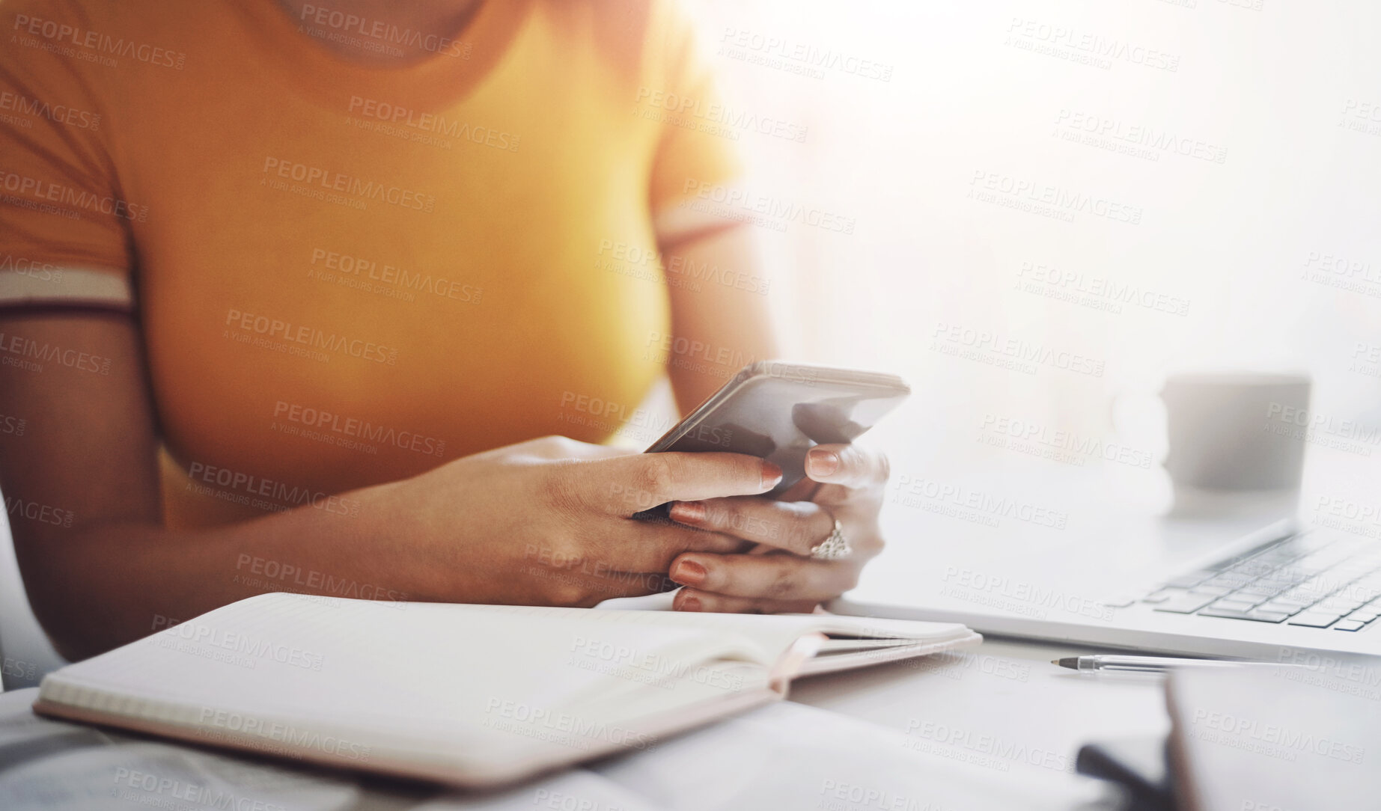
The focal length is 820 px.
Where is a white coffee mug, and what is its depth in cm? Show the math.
Location: (1233, 431)
Opposite edges: (1166, 429), (1302, 441)
Apparent span = √((1302 − 1166)² + (441 − 429)²) = 137 px
Actual span ≈ 8.4 cm
Depth = focal length × actual span ÷ apparent span = 820 × 8.4 ÷ 137 = 50.3 cm
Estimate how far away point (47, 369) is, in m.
0.447
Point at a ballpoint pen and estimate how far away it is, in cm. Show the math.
Location: (1138, 662)
Opposite edges: (1050, 662), (1257, 662)
Apparent span = 1257 − 1050 = 207 px
Actual span ≈ 6.7 cm
Depth = focal length × actual span ÷ apparent span = 820 × 6.7 ÷ 207 = 26.5 cm
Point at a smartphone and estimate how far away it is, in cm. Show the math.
Location: (786, 413)
Opposite edges: (645, 451), (910, 390)
Apparent span = √((910 − 645)² + (451 − 390)²) = 272 px
Actual span ≈ 9.6 cm
Depth = focal length × actual span ÷ apparent span = 820 × 9.6 ÷ 272 = 28.9 cm
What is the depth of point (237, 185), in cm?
52.5
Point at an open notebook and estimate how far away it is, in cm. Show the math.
Location: (462, 678)
Opposite edges: (35, 705), (974, 636)
Apparent span = √((974 − 35)² + (705 − 636)²) = 942 px
Actual span ≈ 24.4 cm
Depth = focal length × actual span ÷ apparent span = 820 × 24.4 ÷ 942 = 21.2 cm
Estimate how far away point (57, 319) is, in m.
0.451
